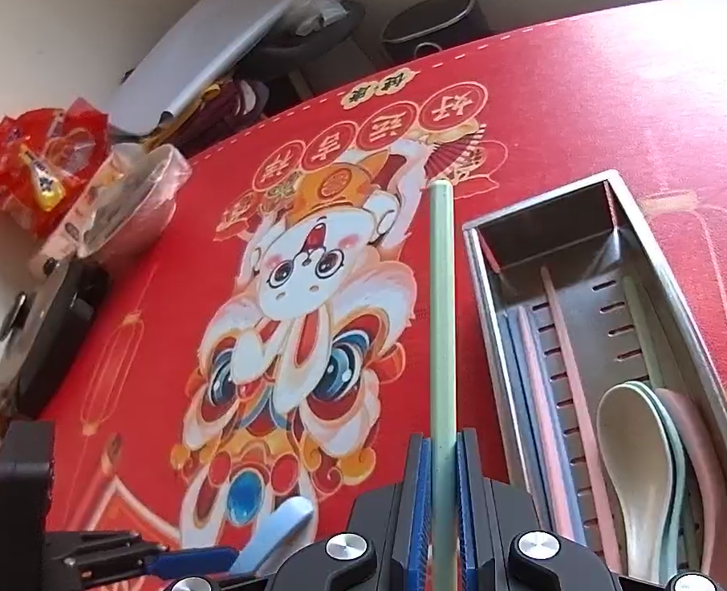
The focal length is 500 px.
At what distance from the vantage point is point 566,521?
189mm

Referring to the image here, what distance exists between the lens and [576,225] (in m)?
0.28

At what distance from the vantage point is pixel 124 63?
3.375 ft

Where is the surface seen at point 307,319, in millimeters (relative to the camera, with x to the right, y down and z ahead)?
(-42, 18, 375)

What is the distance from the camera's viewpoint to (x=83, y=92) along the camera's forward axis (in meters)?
0.93

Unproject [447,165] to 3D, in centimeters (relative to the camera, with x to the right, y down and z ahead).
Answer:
(6.7, -10.9, 39.9)

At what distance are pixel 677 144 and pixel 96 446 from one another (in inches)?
23.11

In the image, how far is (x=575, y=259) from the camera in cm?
27.8

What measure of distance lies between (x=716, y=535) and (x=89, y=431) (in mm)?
556

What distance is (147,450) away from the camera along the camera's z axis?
1.303ft

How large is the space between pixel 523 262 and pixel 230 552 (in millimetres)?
259

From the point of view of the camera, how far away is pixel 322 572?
0.07 m

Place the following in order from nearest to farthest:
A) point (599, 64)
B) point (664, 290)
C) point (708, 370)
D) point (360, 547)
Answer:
point (360, 547) → point (708, 370) → point (664, 290) → point (599, 64)

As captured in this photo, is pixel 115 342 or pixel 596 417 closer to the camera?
pixel 596 417

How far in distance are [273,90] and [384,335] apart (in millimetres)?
925

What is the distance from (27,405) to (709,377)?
0.74 meters

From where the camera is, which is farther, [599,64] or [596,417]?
[599,64]

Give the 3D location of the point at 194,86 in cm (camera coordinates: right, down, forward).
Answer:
(-33.8, -40.5, 86.8)

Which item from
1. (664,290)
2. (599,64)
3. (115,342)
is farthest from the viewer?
(115,342)

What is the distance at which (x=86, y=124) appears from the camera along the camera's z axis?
77.9 cm

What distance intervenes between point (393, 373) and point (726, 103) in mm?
322

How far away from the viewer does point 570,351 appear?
247 mm

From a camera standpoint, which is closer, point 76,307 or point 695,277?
point 695,277
